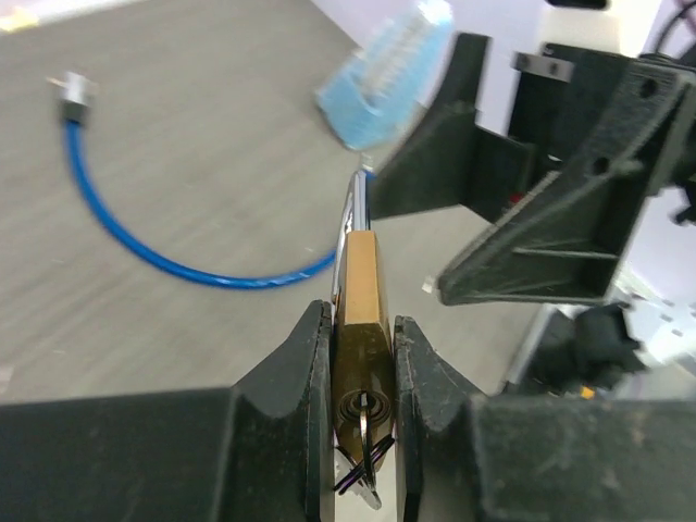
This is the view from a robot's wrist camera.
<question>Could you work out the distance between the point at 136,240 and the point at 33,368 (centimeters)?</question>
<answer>About 14.4 centimeters, straight-line.</answer>
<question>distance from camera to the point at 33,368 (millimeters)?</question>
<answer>Somewhere near 410 millimeters.</answer>
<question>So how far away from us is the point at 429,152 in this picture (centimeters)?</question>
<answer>About 26.4 centimeters.</answer>
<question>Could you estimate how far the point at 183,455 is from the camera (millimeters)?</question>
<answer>About 36 millimeters.</answer>
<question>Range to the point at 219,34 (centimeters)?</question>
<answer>Estimated at 68.6 centimeters.</answer>
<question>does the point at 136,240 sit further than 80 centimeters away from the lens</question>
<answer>No.</answer>
